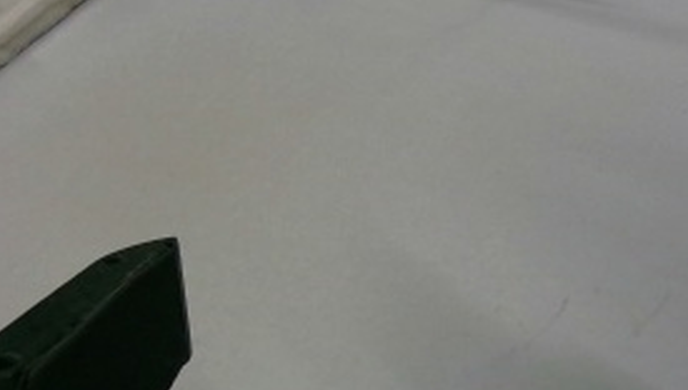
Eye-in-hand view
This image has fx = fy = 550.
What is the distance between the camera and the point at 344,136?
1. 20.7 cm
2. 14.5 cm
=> 1. 20.7 cm
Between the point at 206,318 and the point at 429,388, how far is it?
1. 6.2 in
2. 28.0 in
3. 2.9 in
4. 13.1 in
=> 3. 2.9 in
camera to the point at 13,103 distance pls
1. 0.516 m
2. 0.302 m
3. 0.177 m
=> 2. 0.302 m
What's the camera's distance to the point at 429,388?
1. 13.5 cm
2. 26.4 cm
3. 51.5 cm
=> 1. 13.5 cm
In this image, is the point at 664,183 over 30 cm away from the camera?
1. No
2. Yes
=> 1. No
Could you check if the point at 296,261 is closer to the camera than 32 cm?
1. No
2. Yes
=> 2. Yes
